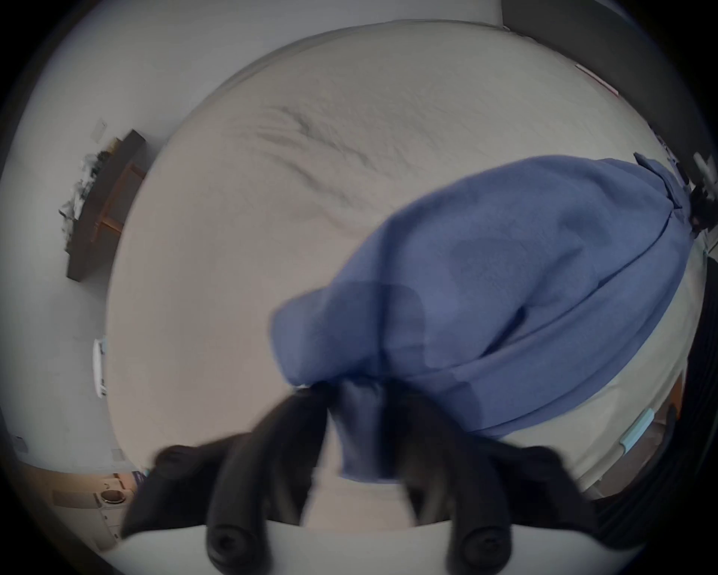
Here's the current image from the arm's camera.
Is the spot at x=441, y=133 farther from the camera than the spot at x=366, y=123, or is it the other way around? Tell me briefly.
Looks like the spot at x=366, y=123.
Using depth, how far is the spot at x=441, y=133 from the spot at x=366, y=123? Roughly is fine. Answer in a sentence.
My estimate is 7 cm.
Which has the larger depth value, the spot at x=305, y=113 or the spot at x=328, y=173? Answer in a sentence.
That's the spot at x=305, y=113.
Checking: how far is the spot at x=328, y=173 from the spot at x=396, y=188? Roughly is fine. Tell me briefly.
roughly 6 cm
